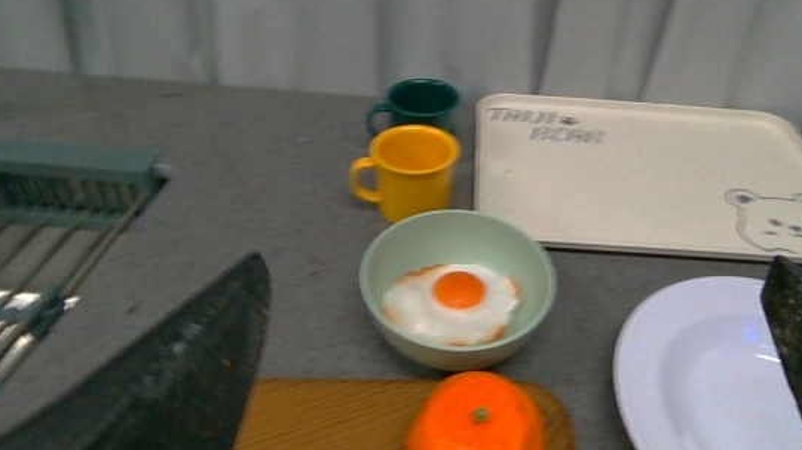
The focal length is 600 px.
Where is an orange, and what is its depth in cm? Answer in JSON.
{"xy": [477, 432], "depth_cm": 29.7}
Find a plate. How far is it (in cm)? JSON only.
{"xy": [712, 418], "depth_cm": 38.3}
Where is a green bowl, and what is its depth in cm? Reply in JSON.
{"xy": [450, 235], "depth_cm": 46.7}
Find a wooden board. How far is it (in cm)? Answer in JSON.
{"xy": [318, 447], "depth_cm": 34.4}
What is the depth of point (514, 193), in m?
0.585
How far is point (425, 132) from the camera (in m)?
0.544
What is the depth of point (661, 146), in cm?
67.5
